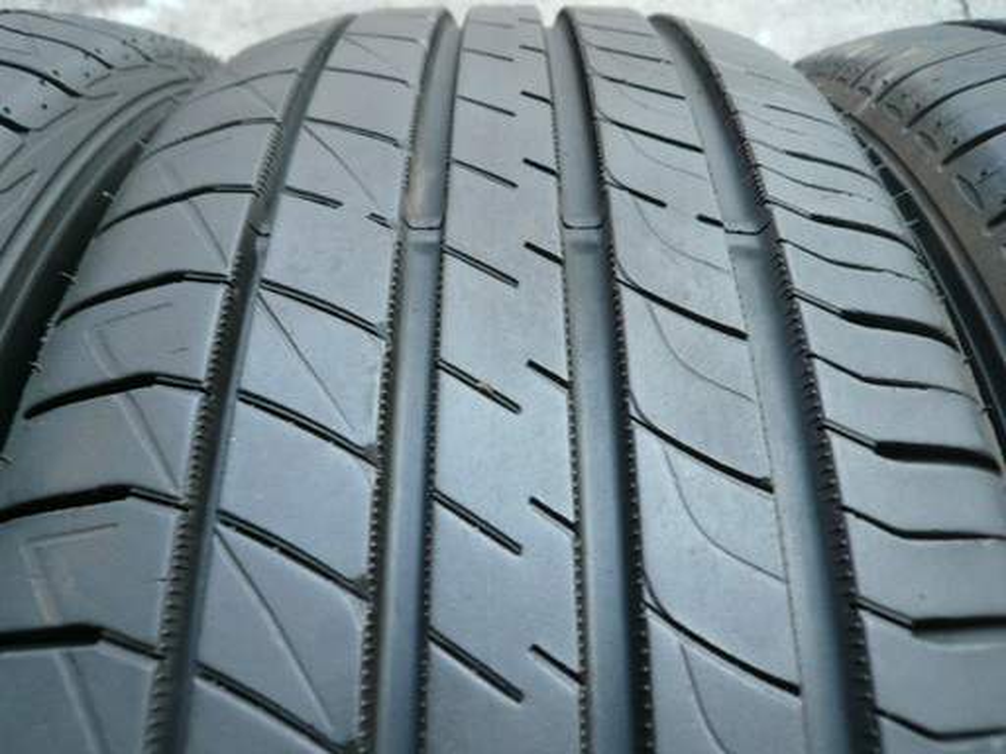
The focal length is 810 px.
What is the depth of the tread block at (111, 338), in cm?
16.7
